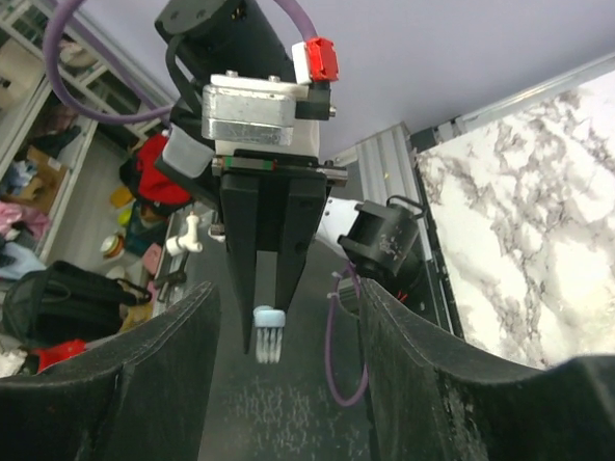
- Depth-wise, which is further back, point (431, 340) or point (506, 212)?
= point (506, 212)
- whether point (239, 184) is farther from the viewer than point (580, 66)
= no
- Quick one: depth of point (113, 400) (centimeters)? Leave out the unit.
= 6.7
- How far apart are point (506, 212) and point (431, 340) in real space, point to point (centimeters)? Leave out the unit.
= 52.2
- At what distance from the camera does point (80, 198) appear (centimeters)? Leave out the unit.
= 242.2
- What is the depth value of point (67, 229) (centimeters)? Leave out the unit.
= 226.6
